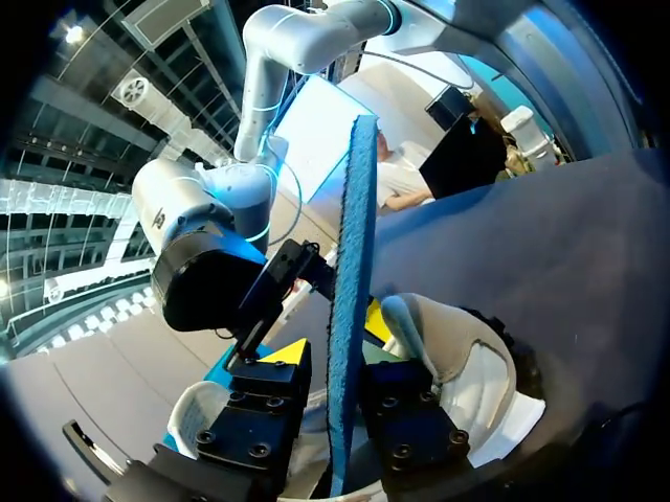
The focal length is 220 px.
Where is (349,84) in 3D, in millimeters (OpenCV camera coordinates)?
(174, -1901, 1903)

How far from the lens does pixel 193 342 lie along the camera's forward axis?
197.1cm

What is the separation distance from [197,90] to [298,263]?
5661mm

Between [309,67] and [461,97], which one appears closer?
[309,67]

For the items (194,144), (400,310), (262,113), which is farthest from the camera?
(194,144)

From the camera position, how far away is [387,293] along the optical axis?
390mm

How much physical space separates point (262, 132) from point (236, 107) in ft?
17.761

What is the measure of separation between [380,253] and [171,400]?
6.822ft

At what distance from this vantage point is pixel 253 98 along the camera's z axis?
0.374 m

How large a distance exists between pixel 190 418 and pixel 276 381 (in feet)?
0.253

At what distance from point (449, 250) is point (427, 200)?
0.925 metres

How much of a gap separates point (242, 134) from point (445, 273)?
1.902ft

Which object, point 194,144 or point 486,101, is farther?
point 194,144

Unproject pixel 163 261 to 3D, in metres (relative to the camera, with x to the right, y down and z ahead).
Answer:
(-0.100, 0.004, 0.103)

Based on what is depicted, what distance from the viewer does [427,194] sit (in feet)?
3.750

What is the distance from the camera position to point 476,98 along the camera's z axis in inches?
61.88

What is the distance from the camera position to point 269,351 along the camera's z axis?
64.6 cm

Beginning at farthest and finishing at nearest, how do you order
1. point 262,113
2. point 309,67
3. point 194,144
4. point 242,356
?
1. point 194,144
2. point 262,113
3. point 309,67
4. point 242,356

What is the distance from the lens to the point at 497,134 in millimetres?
1531

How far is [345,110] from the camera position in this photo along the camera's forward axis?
56.56 inches

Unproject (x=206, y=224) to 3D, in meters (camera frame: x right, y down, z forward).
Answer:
(-0.113, -0.028, 0.173)

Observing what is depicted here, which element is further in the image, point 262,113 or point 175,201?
point 262,113

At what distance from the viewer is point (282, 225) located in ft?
7.551
